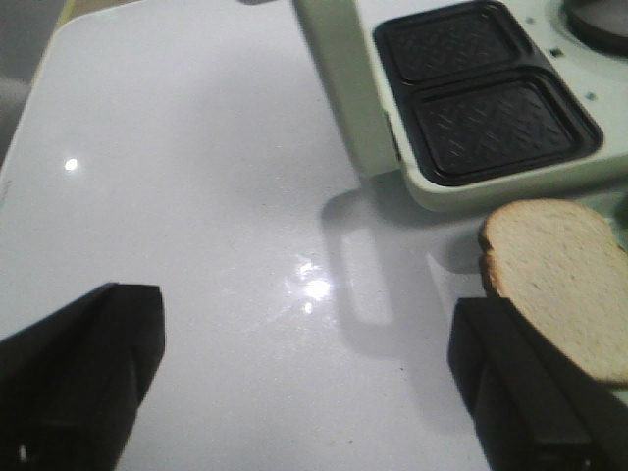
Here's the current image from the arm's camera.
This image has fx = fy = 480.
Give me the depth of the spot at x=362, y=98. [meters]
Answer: around 0.28 m
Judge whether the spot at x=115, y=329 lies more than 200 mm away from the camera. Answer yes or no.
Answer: no
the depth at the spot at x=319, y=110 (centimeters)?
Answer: around 54 cm
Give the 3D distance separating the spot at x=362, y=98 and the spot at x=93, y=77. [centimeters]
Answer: around 54 cm
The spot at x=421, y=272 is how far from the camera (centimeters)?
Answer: around 39 cm
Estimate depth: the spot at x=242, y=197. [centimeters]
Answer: around 48 cm
